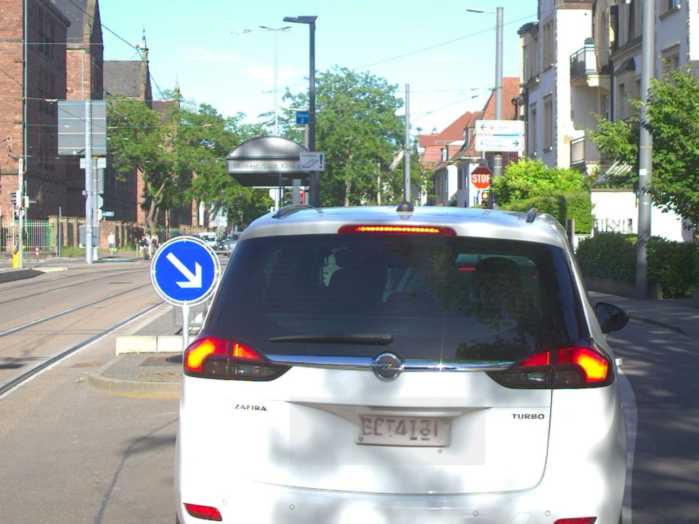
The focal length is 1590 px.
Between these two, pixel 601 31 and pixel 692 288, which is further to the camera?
pixel 601 31

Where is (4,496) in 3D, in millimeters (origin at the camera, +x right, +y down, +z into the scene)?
(-1981, 1338, 9162)

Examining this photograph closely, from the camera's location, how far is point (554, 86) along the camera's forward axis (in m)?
71.1

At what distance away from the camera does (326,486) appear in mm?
5874

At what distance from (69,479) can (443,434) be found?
181 inches

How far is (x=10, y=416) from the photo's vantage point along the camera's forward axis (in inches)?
517

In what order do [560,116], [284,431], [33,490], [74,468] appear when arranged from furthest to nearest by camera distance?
[560,116] → [74,468] → [33,490] → [284,431]

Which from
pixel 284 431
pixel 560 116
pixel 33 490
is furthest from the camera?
pixel 560 116

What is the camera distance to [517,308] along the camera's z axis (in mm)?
5841

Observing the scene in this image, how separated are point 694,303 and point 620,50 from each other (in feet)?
117

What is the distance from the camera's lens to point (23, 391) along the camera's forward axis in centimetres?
1537

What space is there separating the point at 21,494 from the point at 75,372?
7.81 metres

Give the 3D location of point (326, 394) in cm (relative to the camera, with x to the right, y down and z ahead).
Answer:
(-8, 49, 585)

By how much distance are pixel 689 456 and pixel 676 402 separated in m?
3.50

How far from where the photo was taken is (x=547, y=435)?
5.81 metres

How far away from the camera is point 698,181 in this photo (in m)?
34.2

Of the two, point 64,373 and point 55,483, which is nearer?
point 55,483

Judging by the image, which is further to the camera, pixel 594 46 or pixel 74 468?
pixel 594 46

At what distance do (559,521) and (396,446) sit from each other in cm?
65

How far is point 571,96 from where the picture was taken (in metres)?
67.0

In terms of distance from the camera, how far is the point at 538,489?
579 cm

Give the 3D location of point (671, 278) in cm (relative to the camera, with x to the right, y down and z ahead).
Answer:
(695, 36, 3410)

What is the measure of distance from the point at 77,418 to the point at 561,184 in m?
45.0
